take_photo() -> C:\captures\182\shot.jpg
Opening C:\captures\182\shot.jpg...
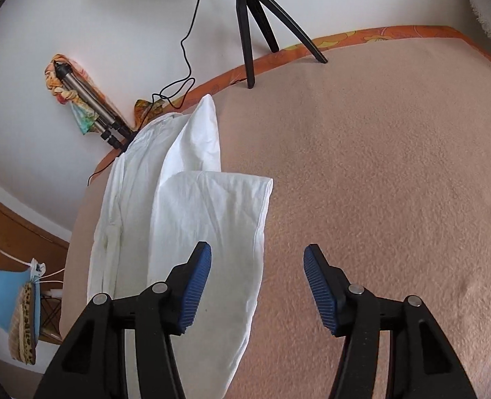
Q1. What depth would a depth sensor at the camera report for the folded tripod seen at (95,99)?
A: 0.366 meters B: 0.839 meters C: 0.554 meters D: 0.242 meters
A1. A

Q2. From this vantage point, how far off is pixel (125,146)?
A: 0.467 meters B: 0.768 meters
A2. A

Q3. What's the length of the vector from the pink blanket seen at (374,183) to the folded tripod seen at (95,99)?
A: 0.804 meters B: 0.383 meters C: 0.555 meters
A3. C

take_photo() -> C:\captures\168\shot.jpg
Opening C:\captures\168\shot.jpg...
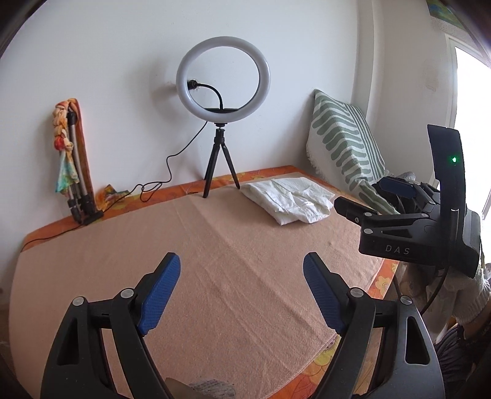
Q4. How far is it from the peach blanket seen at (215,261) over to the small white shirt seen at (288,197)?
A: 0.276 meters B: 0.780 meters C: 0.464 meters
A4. A

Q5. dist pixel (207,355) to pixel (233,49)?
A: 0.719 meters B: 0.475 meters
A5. A

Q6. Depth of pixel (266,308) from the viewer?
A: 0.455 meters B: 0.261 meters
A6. B

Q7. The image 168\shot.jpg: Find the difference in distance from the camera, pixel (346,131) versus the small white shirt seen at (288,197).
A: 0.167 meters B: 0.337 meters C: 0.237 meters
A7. C

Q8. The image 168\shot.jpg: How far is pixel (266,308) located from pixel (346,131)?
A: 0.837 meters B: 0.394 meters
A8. A

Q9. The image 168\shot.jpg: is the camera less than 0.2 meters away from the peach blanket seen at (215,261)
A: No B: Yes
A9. A

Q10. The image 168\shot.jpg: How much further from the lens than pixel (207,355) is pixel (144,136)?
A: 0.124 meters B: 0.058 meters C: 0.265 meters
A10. C

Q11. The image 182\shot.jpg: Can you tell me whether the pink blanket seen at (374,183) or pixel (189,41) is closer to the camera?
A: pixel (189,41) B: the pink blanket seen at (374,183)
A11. B

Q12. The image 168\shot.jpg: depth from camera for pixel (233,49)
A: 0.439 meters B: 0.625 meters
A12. A

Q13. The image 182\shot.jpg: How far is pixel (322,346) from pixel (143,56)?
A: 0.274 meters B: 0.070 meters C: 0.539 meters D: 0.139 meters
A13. C

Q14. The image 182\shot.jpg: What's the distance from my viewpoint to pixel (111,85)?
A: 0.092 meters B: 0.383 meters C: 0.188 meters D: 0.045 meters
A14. B

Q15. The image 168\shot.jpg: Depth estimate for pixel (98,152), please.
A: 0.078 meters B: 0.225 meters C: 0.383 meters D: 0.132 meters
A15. C

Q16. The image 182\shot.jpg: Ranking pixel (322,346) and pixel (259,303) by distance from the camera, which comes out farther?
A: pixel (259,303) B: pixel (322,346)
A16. A

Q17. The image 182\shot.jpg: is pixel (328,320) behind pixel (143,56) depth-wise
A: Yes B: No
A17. B

